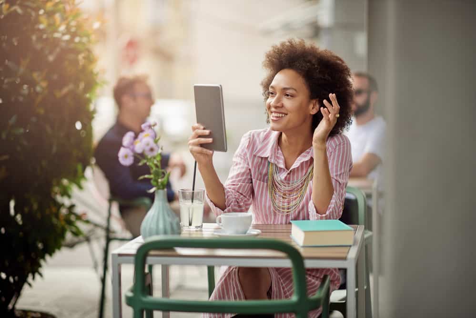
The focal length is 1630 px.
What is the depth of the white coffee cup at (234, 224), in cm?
478.5
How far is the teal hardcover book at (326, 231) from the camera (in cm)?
467.5
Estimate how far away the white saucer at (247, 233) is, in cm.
482.6
